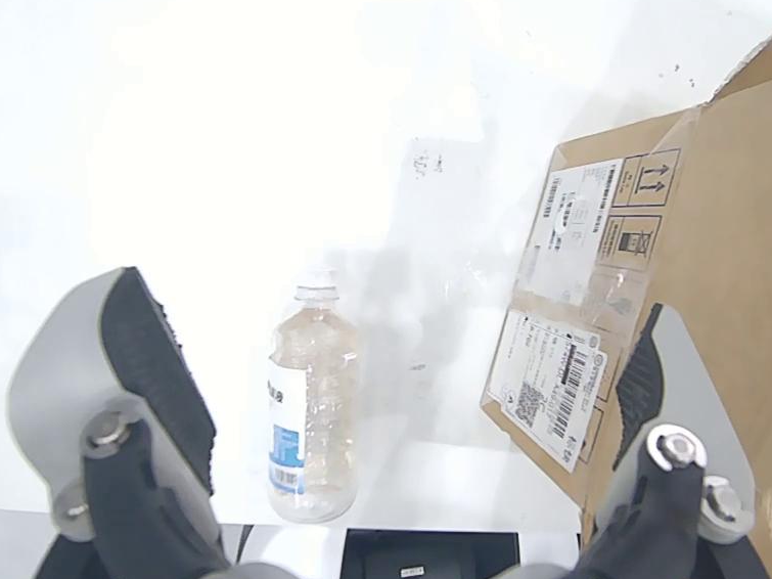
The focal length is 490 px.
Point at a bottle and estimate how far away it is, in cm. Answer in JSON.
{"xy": [314, 357], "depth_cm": 32.3}
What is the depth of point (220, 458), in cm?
38.9
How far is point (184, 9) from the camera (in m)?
0.338
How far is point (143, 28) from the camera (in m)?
0.334
